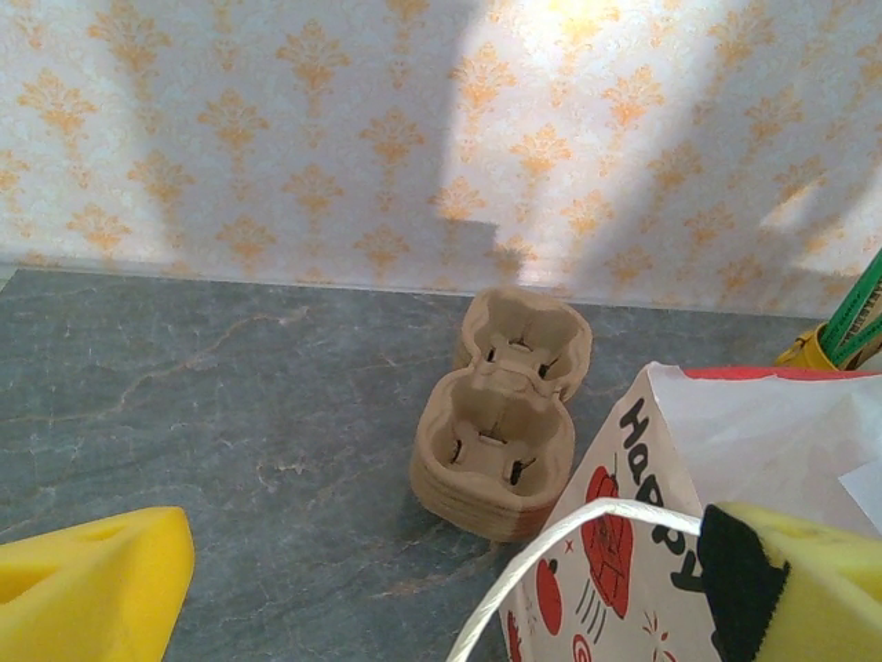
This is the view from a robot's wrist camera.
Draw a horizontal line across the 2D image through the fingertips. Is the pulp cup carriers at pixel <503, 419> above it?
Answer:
yes
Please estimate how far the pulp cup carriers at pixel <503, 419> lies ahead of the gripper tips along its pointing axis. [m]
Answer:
~0.276 meters
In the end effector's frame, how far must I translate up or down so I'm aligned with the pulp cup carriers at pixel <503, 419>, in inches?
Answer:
6.6 inches down
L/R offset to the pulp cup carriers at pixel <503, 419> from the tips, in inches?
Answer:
1.9 inches to the right
